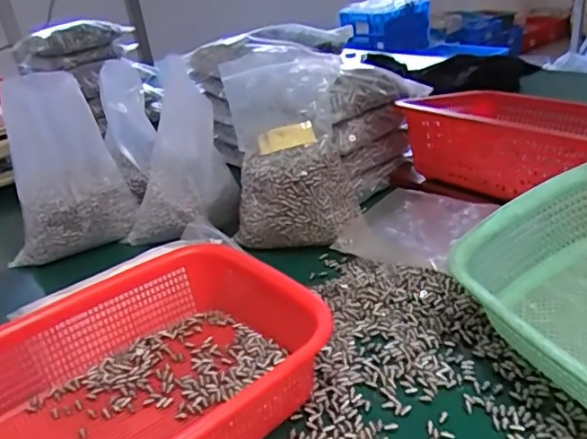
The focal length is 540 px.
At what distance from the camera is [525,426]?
38.9 centimetres

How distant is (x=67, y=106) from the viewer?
2.174ft

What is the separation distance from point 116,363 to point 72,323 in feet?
0.173

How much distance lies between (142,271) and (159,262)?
0.017m

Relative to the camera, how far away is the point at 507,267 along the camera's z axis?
0.471 m

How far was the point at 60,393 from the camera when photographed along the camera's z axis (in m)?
0.466

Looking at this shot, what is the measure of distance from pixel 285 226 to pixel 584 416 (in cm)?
34.2

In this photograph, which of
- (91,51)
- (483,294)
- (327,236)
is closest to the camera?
(483,294)

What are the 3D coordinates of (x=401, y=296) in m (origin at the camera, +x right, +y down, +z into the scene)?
(0.105, 0.074, 0.527)

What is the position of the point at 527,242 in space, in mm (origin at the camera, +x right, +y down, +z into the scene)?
(205, 20, 476)

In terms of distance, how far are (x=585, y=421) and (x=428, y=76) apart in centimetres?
83.7

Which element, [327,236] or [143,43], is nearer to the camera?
[327,236]

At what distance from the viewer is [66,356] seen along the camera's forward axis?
0.485m

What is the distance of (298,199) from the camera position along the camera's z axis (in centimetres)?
59.2

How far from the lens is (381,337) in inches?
19.37

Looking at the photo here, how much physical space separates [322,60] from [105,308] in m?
0.348

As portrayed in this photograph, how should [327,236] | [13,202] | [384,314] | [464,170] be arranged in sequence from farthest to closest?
[13,202] → [464,170] → [327,236] → [384,314]

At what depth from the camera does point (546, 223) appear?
1.571 ft

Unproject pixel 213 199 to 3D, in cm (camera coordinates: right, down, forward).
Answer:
(-9.7, -2.4, 65.6)

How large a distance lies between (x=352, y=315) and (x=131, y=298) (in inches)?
8.21

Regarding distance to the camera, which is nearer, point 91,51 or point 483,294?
point 483,294

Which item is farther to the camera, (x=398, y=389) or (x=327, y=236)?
(x=327, y=236)

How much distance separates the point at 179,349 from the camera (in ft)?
1.644
